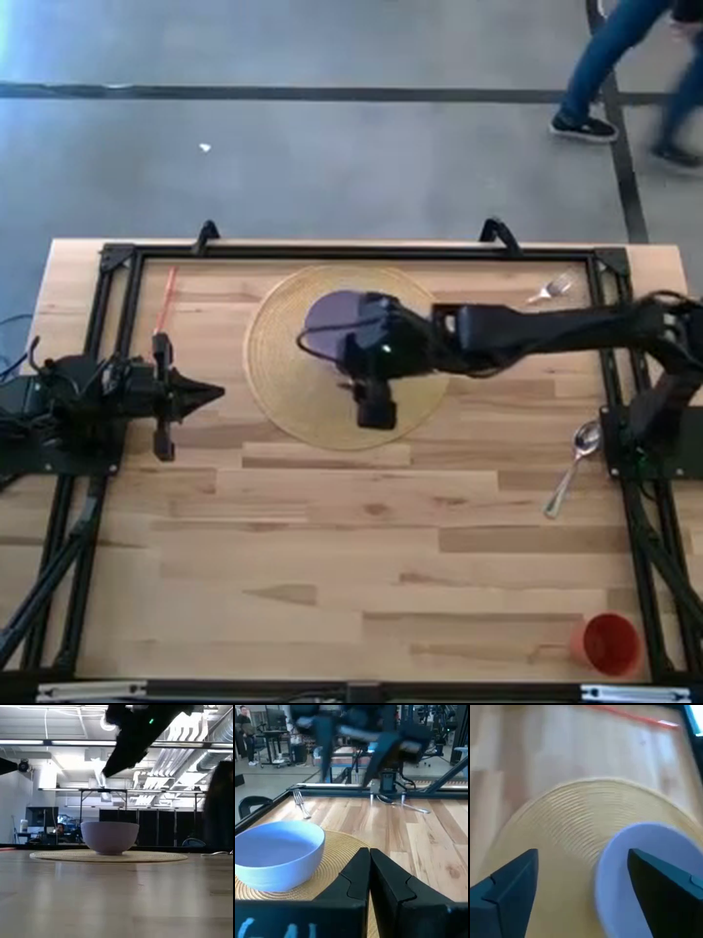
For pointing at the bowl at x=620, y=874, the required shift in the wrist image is down.
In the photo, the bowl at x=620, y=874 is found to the right of the gripper.
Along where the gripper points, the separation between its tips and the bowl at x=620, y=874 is 12 cm.
